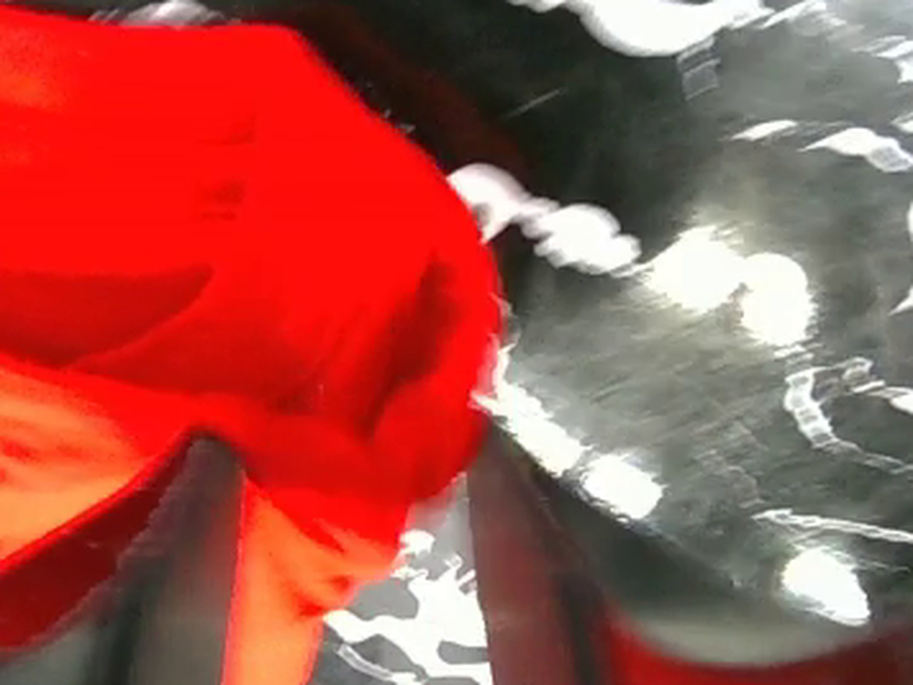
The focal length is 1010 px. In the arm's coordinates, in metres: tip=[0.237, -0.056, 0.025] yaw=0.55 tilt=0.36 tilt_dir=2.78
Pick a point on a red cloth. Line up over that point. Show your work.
Red cloth: pixel (21, 247)
Spot straight below the gripper: (352, 433)
Error right in the picture ≈ -0.056 m
Error up in the picture ≈ 0.019 m
Picture right, in the arm's axes = (cos(yaw), sin(yaw)) = (cos(0.55), sin(0.55)) = (0.853, 0.523)
Picture up, in the arm's axes = (-sin(yaw), cos(yaw)) = (-0.523, 0.853)
Move = error right · picture right + error up · picture up = -0.056 · (0.853, 0.523) + 0.019 · (-0.523, 0.853) = (-0.058, -0.013) m
Target = tip + move = (0.237, -0.056) + (-0.058, -0.013) = (0.179, -0.069) m
Distance to move = √((-0.058)² + (-0.013)²) = 0.059 m
Already lined up (within 0.02 m)? 0.059 ≥ 0.02, so no
